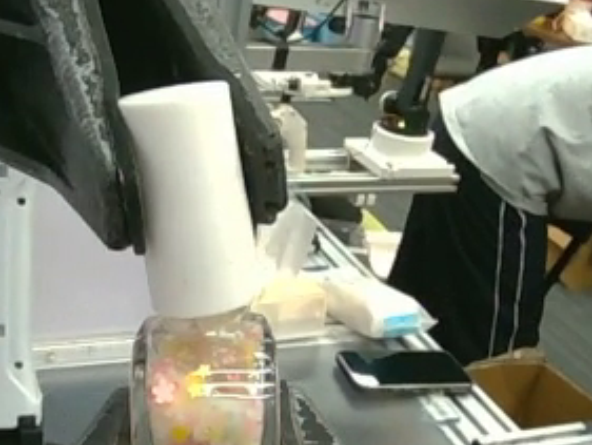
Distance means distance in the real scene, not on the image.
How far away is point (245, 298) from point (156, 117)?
29 millimetres

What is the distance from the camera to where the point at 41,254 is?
0.847 meters

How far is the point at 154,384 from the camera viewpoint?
109mm

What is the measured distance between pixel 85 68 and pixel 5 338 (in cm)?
44.5

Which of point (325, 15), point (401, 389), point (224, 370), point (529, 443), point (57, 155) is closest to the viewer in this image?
point (224, 370)

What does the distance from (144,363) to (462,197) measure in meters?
1.558

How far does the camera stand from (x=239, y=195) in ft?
0.392

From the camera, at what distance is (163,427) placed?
10.6 centimetres

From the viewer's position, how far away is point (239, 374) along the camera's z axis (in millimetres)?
112

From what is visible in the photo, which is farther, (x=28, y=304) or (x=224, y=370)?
(x=28, y=304)

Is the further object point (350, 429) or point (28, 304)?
point (350, 429)

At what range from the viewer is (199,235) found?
116 millimetres

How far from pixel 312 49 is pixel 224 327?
943 millimetres

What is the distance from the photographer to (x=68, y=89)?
0.121m

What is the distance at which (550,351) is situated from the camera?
2.650 metres

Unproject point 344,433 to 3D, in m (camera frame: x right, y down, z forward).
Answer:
(0.049, 0.215, 0.834)

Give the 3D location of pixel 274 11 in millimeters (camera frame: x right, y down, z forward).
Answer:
(-27, -246, 999)

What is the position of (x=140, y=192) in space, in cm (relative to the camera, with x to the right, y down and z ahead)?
(-2.2, -0.4, 11.7)

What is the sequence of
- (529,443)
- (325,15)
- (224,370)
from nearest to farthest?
(224,370) → (529,443) → (325,15)

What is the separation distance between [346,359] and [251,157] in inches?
33.21

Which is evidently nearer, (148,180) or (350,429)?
(148,180)

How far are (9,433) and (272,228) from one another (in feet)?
1.670

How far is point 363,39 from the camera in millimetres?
1059
